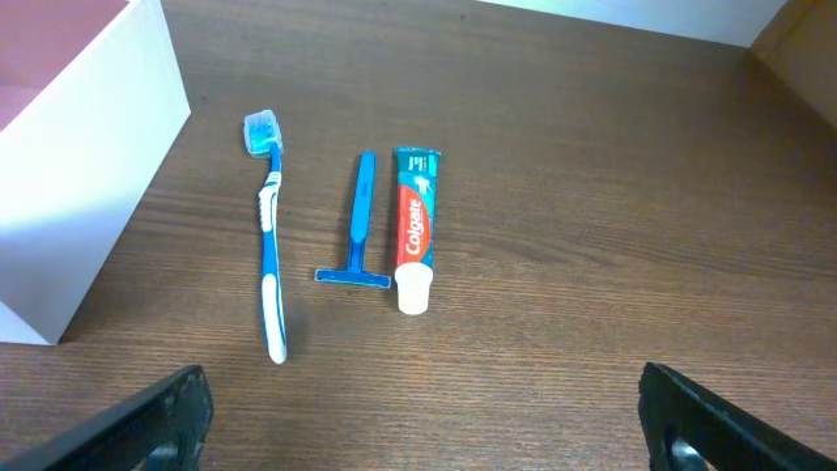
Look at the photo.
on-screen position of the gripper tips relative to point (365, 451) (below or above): above
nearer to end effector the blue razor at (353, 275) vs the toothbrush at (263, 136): blue razor
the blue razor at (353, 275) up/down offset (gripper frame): 0.055 m down
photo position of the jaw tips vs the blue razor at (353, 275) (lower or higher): lower
